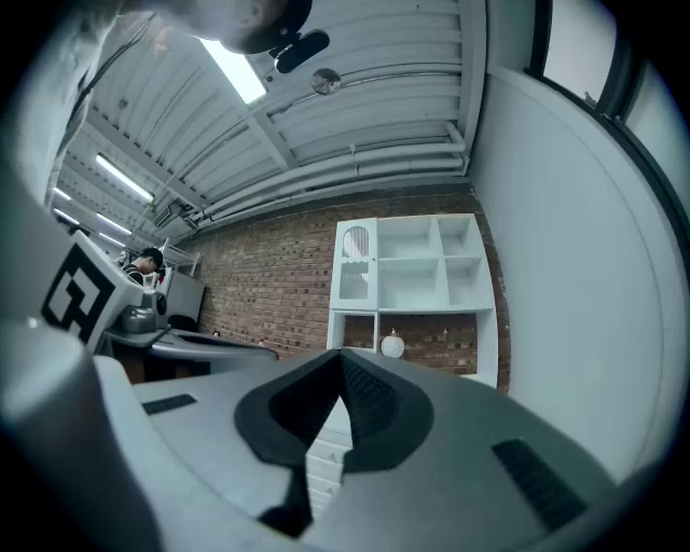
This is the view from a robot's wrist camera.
(1) Which sits in front relative to the camera, the spot at pixel 307,374 or the spot at pixel 343,179? Tell me briefly.
Solution: The spot at pixel 307,374 sits closer.
(2) Determine whether the spot at pixel 220,239 is positioned farther from the camera than the spot at pixel 374,173. True or false?
Solution: true
(3) Pick the nearer of the spot at pixel 370,228 and the spot at pixel 369,133. Tell me briefly.
Solution: The spot at pixel 370,228 is nearer the lens.
(4) what depth is the spot at pixel 256,231 at
A rough figure will do. Tell me briefly.
Solution: Close to 2.0m.
(5) Distance of the spot at pixel 307,374 relative to the spot at pixel 374,173? A rough figure will do. Tell me briefly.
Solution: Somewhere around 1.6m.
(6) Straight-line distance, the spot at pixel 343,179 to the spot at pixel 256,231? A rough figure will do. Tell me briefly.
Solution: Somewhere around 1.3m.
